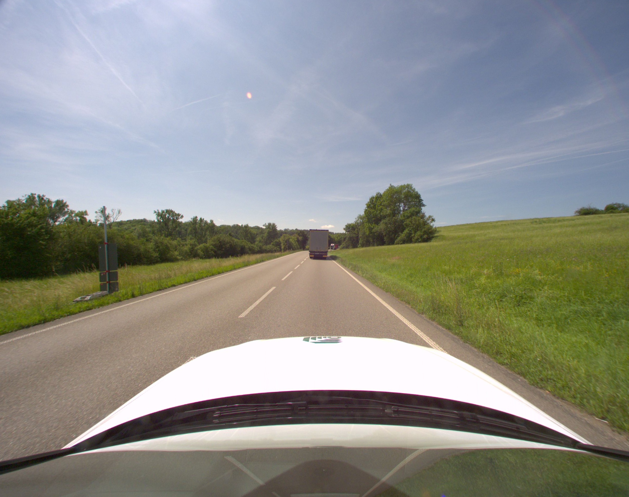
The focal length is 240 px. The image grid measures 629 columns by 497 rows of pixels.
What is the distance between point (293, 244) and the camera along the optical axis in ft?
247

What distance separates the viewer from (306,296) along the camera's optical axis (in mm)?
7216

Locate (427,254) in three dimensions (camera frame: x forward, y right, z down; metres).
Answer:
(19.60, 9.05, 0.60)

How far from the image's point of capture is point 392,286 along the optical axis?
28.5 feet

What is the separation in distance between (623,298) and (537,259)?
18.5ft

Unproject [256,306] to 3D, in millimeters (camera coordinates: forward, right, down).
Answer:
(6116, -1614, 1533)

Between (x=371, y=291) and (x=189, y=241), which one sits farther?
(x=189, y=241)

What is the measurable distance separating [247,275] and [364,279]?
246 inches

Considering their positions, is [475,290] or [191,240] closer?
[475,290]

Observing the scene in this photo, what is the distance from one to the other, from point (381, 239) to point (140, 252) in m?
61.0

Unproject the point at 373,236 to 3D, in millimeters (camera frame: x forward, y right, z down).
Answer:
(79616, 18538, -3554)

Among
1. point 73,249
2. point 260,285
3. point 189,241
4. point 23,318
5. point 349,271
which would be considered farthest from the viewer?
point 189,241

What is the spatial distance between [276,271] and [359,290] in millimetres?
7971

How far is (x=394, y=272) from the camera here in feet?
47.3

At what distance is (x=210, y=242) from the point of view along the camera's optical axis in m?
68.5

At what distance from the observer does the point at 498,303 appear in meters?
6.23

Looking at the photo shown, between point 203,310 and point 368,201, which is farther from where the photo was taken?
point 368,201

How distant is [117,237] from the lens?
34.6 metres

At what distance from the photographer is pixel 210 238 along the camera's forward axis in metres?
71.3

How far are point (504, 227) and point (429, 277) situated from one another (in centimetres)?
5514

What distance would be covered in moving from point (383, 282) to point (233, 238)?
250 ft

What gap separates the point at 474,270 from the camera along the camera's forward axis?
30.9 ft

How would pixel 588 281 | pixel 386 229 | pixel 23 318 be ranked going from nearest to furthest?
pixel 23 318
pixel 588 281
pixel 386 229
